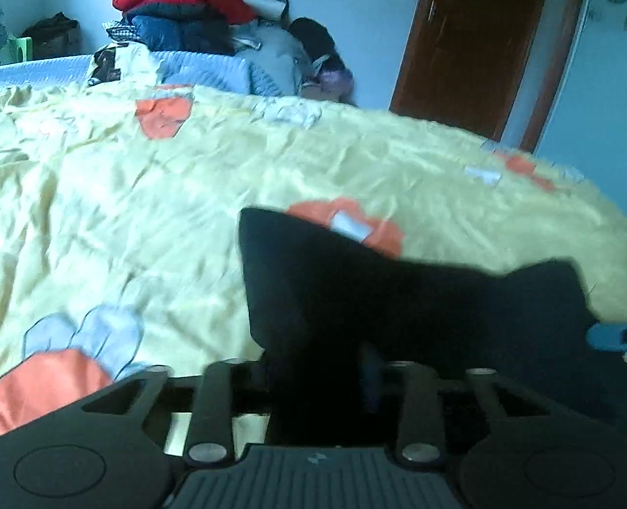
Of pixel [233, 204] and pixel [286, 47], the camera is closer to pixel [233, 204].
From where the picture was taken, pixel [132, 340] is about 16.9 cm away.
The z-distance from the camera to pixel [569, 113] is 107.8 cm.
Pixel [80, 308] is at a depth of 17.6 cm.
Pixel [289, 20] sits 190.3 cm from the camera.
